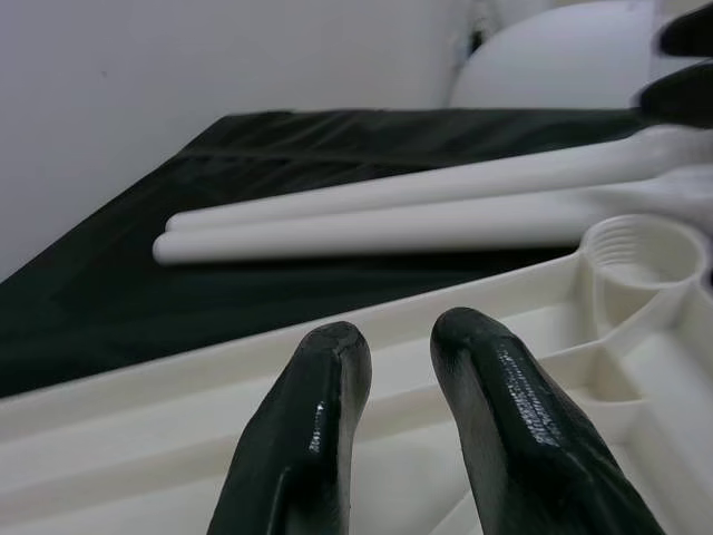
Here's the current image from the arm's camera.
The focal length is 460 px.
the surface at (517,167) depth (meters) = 0.282
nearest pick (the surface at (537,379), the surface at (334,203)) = surface at (537,379)
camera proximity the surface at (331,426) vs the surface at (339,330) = surface at (331,426)
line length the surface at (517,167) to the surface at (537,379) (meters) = 0.239
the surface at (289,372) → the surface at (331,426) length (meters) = 0.014
